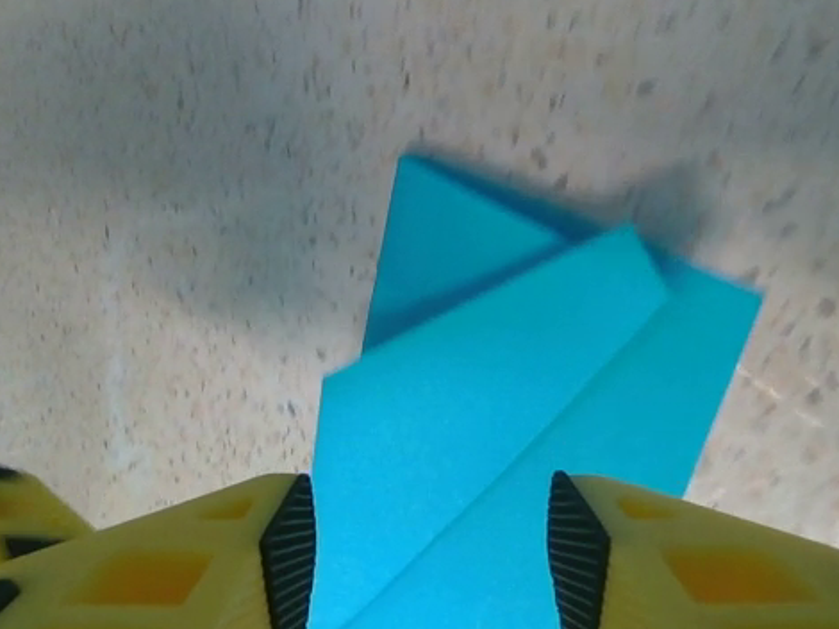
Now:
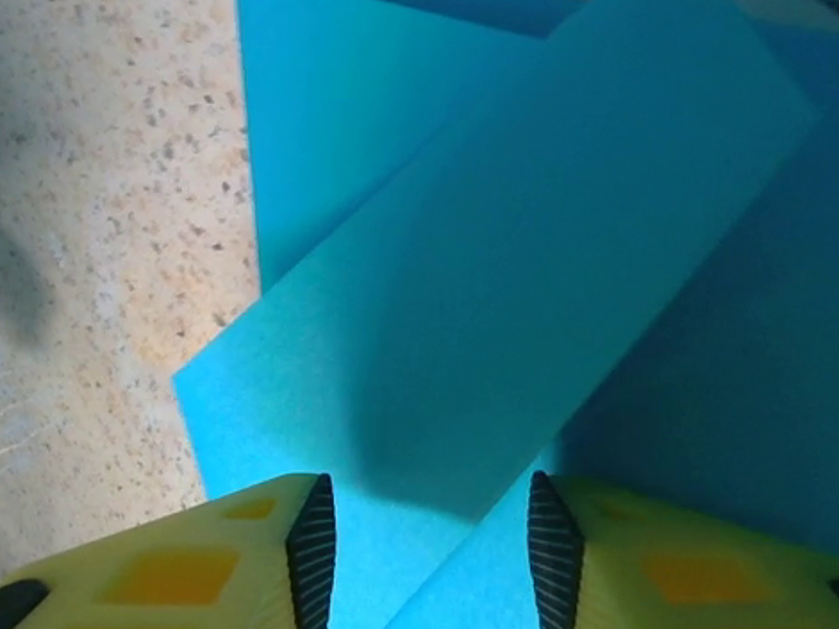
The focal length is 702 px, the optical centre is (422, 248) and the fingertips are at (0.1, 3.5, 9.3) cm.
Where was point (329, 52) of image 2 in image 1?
[447, 214]
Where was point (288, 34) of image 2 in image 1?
[423, 199]
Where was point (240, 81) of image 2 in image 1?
[383, 215]
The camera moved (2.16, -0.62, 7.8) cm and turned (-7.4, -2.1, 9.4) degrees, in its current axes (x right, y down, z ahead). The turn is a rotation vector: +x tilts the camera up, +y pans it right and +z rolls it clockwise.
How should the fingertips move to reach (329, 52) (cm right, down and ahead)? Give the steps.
Match in image 1: (447, 214)
Lens distortion: small
With the camera's turn undone = (447, 214) rotated by (7.4, 2.1, -9.4) degrees = (460, 116)
Disparity in x = 460 - 329 = 131 px
Pixels from centre = 460 - 422 = 38 px
Depth = (focal length * move right - pixels from centre * move ahead) / disparity = (702 * 2.16 - 38 * 7.8) / 131 = (1516.32 - 296.4) / 131 = 1219.92 / 131 = 9.3 cm
Right of the camera = (x - centre x) * depth / focal length = (329 - 422) * 9.3 / 702 = -1.2 cm
Down from the camera = (y - centre y) * depth / focal length = (52 - 248) * 9.3 / 702 = -2.6 cm
From the fingertips = (right, down, depth) - fingertips = (-1.2, -2.6, 9.3) - (0.1, 3.5, 9.3) = (-1.3, -6.1, 0.0) cm
If I closed now, would that point be between the fingertips? no
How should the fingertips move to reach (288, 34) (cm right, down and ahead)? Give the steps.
Match in image 1: (423, 199)
Lens distortion: small
With the camera's turn undone = (423, 199) rotated by (7.4, 2.1, -9.4) degrees = (433, 105)
Disparity in x = 433 - 288 = 145 px
Pixels from centre = 433 - 422 = 11 px
Depth = (focal length * move right - pixels from centre * move ahead) / disparity = (702 * 2.16 - 11 * 7.8) / 145 = (1516.32 - 85.8) / 145 = 1430.52 / 145 = 9.9 cm
Right of the camera = (x - centre x) * depth / focal length = (288 - 422) * 9.9 / 702 = -1.9 cm
Down from the camera = (y - centre y) * depth / focal length = (34 - 248) * 9.9 / 702 = -3.0 cm
From the fingertips = (right, down, depth) - fingertips = (-1.9, -3.0, 9.9) - (0.1, 3.5, 9.3) = (-2.0, -6.5, 0.6) cm
If I closed now, would that point be between the fingertips? no
